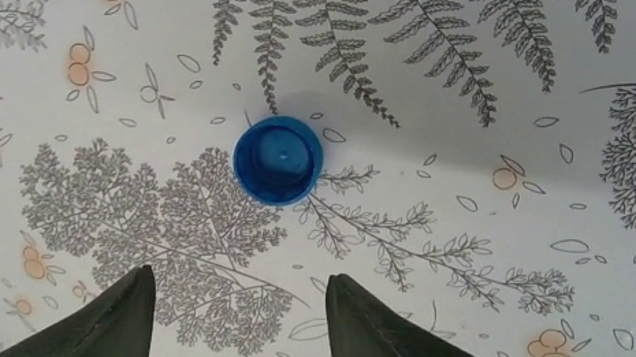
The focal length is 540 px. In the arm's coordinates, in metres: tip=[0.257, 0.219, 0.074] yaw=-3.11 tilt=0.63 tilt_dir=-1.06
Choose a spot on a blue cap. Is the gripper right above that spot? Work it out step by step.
Blue cap: pixel (278, 153)
Going straight down, the gripper lands at: (295, 214)
Gap right in the picture ≈ -0.006 m
Gap up in the picture ≈ 0.024 m
Picture right, in the arm's axes = (cos(yaw), sin(yaw)) = (cos(-3.11), sin(-3.11)) = (-1.000, -0.032)
Picture up, in the arm's axes = (-sin(yaw), cos(yaw)) = (0.032, -1.000)
Move = gap right · picture right + gap up · picture up = -0.006 · (-1.000, -0.032) + 0.024 · (0.032, -1.000) = (0.007, -0.024) m
New position = tip + move = (0.257, 0.219) + (0.007, -0.024) = (0.264, 0.195) m
Distance to move = √(0.007² + (-0.024)²) = 0.025 m
Lined up (within 0.02 m)? 0.025 ≥ 0.02, so no
